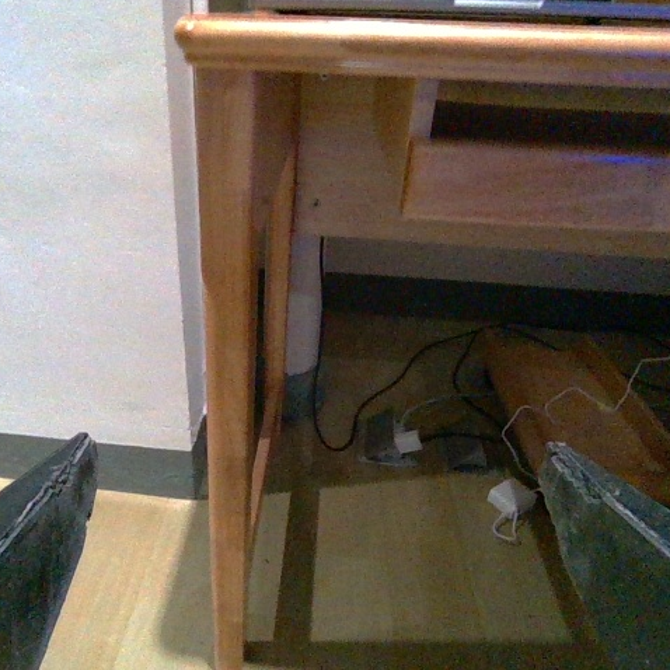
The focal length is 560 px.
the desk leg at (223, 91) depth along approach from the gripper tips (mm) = 292
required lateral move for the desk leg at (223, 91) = left
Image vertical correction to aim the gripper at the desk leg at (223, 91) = up
